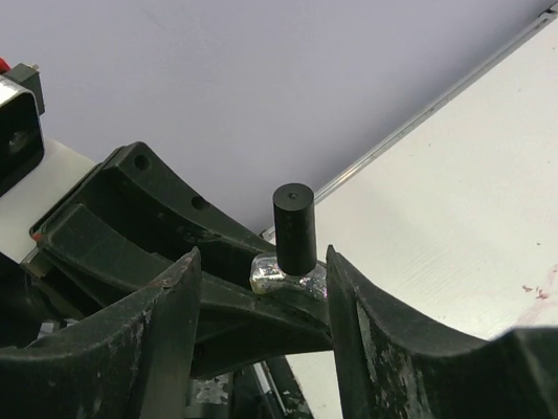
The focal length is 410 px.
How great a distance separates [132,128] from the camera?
1.791 feet

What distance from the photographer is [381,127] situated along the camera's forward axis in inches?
27.66

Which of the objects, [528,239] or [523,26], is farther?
[523,26]

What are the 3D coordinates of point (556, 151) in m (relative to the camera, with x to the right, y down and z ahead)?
(0.347, -0.073, 0.508)

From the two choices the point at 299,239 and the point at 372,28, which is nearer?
the point at 299,239

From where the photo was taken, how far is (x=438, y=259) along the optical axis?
0.509m

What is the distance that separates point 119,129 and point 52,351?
0.519m

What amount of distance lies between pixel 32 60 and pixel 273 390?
489 mm

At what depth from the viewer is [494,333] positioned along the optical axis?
429 mm

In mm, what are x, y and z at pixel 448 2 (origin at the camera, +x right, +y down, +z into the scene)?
(257, -313, 615)

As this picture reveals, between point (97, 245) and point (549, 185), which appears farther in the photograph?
point (549, 185)

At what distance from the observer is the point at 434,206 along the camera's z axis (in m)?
0.553

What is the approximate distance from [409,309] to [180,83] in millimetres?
505

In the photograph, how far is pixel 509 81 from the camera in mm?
609

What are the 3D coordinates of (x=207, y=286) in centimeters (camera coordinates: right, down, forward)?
(-2.9, 3.2, 16.9)

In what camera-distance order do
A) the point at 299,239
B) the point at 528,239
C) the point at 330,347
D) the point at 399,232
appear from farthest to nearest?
the point at 399,232
the point at 528,239
the point at 330,347
the point at 299,239

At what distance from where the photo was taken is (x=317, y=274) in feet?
0.533

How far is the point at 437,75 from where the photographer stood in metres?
0.684

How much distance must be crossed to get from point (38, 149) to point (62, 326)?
0.091 meters

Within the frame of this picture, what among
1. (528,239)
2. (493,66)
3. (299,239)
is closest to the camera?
(299,239)

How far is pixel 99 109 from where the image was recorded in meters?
0.515

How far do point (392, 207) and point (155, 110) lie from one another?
35.3 centimetres

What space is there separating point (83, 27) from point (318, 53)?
0.305m
